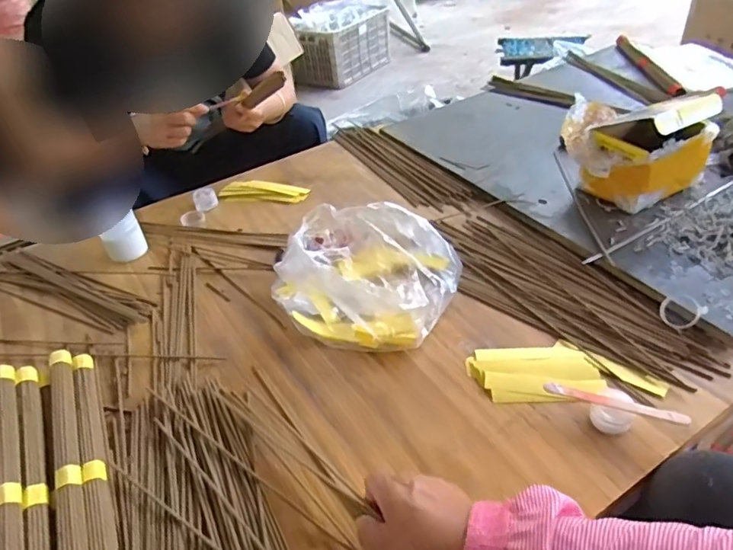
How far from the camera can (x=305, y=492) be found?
0.468 meters

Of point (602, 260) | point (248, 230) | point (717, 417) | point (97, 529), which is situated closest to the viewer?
point (97, 529)

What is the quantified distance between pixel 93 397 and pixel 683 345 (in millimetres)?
621

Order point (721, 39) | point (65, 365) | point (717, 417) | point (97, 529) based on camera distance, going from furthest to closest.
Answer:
point (721, 39) → point (65, 365) → point (717, 417) → point (97, 529)

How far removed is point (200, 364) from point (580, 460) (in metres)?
0.403

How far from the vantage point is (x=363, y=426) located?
1.698ft

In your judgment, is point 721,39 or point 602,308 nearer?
point 602,308

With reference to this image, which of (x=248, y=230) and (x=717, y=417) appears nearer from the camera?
(x=717, y=417)

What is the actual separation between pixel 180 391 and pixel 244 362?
7.3 centimetres

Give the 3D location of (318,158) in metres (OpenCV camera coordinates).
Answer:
(-0.088, -0.211, 0.961)

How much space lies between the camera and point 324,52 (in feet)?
7.481

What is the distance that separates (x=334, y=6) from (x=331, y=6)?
1.6 cm

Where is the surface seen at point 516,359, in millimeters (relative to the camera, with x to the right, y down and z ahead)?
(160, 89, 560)

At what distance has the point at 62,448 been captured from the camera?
0.489 m

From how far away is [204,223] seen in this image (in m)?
0.828

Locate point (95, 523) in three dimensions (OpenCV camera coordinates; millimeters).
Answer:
(-225, 207, 439)

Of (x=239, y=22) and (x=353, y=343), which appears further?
(x=239, y=22)

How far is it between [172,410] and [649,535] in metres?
0.427

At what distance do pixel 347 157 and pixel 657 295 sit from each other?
1.830 feet

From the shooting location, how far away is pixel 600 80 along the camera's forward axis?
42.60 inches

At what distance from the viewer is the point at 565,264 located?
658 mm

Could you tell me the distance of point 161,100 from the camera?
0.881 m

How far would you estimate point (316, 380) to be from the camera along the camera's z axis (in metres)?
0.568
